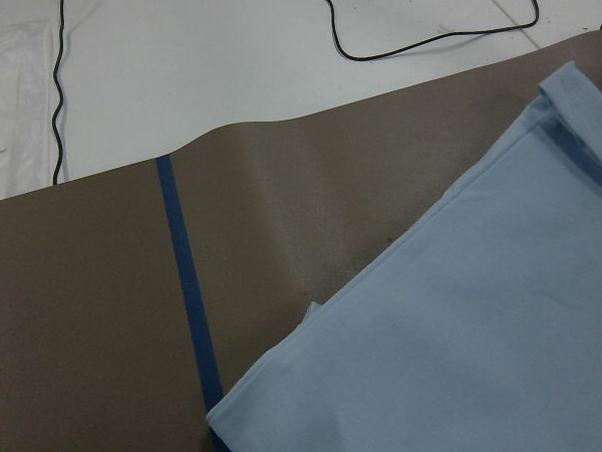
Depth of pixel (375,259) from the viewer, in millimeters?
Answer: 265 millimeters
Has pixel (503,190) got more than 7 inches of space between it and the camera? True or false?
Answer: true
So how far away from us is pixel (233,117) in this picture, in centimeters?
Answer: 49 centimeters
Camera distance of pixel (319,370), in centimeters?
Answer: 24 centimeters
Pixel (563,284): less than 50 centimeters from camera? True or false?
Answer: true
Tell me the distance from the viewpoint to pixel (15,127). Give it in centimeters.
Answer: 50 centimeters
